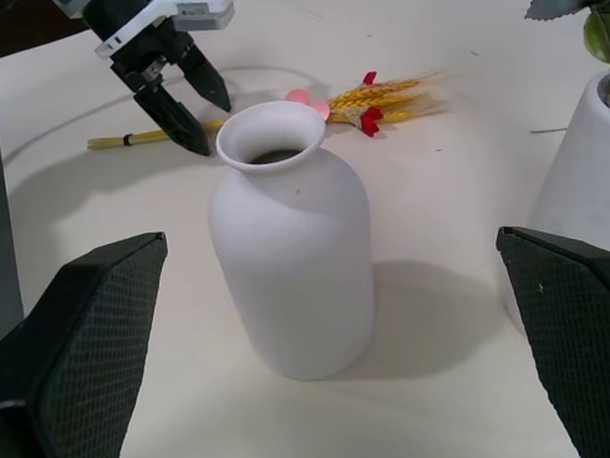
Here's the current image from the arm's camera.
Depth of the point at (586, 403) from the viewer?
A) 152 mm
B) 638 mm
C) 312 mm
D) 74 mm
D)
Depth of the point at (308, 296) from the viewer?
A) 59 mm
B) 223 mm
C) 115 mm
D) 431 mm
B)
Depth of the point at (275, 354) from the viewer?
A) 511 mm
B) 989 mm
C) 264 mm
C)
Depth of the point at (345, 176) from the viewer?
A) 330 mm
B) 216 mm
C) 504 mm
B)
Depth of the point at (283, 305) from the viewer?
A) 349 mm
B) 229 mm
B)
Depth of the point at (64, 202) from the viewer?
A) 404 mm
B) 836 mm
A)
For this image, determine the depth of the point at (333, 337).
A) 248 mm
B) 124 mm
A)
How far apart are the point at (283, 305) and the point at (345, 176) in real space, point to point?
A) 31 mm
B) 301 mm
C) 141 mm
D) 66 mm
D)
